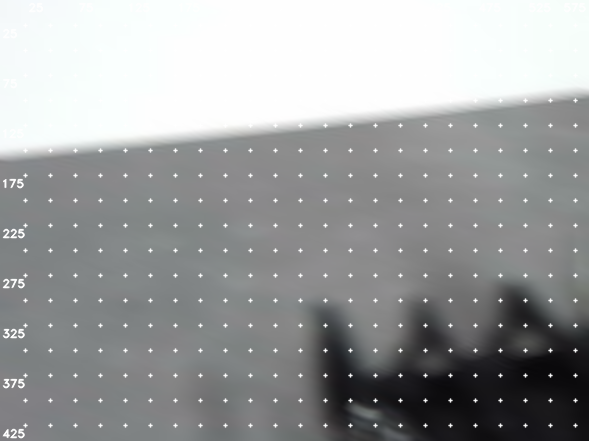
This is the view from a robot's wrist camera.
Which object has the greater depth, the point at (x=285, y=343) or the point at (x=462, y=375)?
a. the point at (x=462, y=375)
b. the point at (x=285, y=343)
b
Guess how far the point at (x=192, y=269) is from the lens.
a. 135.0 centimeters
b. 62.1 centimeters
b
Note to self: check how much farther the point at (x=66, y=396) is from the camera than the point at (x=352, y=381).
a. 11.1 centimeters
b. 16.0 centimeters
a
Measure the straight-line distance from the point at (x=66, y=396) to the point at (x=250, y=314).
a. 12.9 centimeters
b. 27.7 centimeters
a
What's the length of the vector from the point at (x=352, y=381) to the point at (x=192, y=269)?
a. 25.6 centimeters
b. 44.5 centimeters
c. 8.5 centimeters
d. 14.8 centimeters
a
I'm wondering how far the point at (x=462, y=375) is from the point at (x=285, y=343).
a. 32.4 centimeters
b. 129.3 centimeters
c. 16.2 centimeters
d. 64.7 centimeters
c
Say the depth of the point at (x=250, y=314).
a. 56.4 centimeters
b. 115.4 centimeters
a
